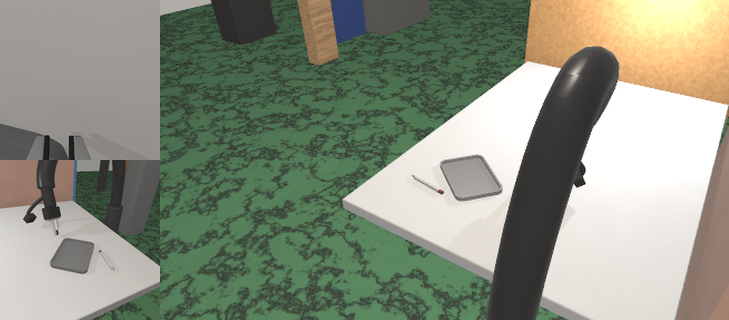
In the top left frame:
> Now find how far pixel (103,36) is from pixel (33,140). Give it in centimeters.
My estimate is 10.7 cm.
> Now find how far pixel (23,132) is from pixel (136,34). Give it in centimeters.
My estimate is 11.6 cm.
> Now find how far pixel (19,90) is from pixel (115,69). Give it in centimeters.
My estimate is 4.8 cm.
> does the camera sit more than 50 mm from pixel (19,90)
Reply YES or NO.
YES
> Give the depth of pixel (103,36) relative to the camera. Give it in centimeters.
Approximately 5.9 cm.
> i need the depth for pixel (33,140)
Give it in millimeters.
That's 149 mm.
